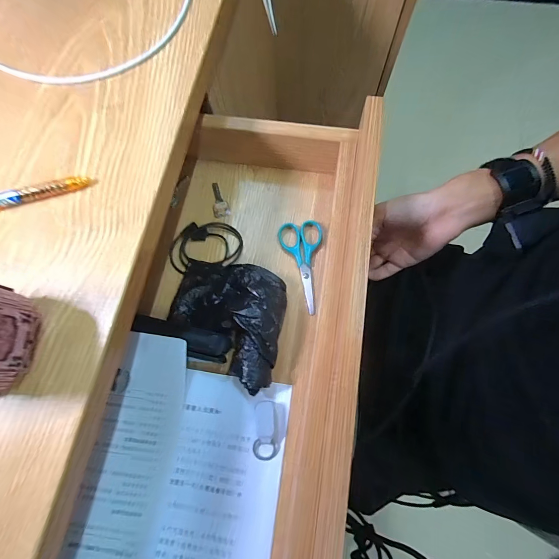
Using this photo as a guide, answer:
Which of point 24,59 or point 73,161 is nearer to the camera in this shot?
point 73,161

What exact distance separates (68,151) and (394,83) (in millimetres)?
1901

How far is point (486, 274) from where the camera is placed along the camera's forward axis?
292 mm

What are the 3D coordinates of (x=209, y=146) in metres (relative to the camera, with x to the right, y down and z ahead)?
(-0.089, -0.168, 0.376)

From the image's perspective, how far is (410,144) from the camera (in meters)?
1.994

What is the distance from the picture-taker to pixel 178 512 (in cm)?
27.9

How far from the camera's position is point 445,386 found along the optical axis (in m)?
0.279

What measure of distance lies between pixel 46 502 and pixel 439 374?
0.317 meters

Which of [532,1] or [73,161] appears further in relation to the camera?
[532,1]

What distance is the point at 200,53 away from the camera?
29.4 centimetres

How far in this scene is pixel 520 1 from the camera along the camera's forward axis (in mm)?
1338

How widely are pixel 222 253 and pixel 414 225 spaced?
0.717 ft

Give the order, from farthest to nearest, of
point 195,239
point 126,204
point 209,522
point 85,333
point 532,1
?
point 532,1, point 195,239, point 209,522, point 126,204, point 85,333

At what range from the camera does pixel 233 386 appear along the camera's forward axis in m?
0.310

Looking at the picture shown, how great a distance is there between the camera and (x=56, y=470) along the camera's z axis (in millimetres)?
189

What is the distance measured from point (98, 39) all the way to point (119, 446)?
418 millimetres

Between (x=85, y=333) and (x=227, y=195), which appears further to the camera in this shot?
(x=227, y=195)

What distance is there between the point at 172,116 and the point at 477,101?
2168mm

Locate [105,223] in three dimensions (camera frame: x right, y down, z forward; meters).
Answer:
(-0.143, -0.046, 0.243)

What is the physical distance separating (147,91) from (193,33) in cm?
8.2

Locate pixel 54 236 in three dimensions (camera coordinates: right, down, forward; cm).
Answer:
(-18.5, -3.5, 24.3)

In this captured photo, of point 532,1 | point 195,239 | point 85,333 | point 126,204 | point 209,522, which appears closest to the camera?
point 85,333

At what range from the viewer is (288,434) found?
29.6 cm
